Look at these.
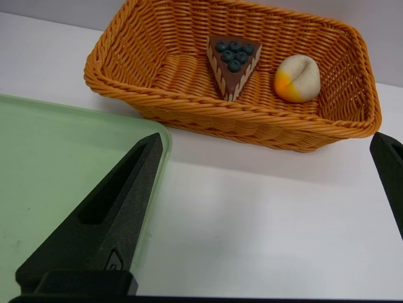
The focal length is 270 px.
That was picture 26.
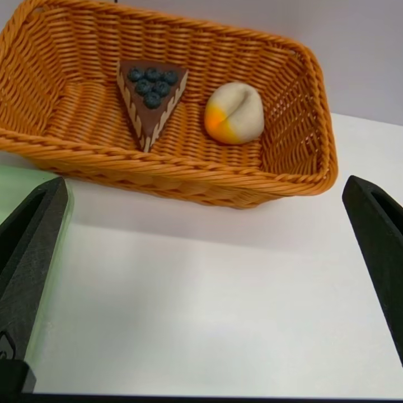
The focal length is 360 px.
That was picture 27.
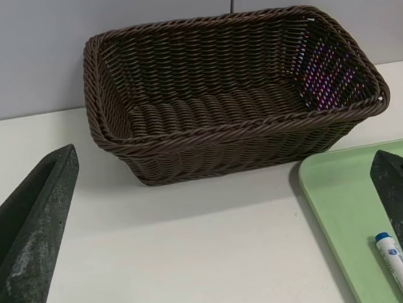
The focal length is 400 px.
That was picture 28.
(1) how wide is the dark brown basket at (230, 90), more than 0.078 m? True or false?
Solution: true
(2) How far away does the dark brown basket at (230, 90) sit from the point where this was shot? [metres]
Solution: 0.539 m
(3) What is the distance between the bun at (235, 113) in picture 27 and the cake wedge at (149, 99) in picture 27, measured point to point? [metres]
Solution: 0.089 m
